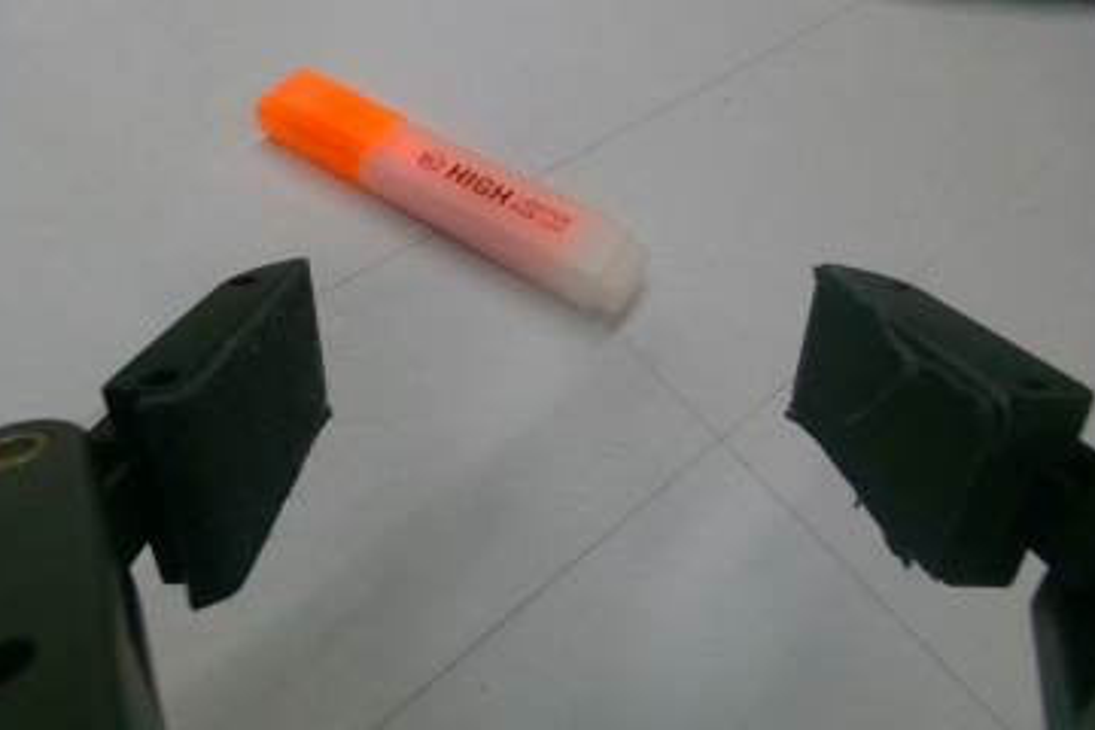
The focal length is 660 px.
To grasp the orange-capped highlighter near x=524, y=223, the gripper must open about 2 cm.
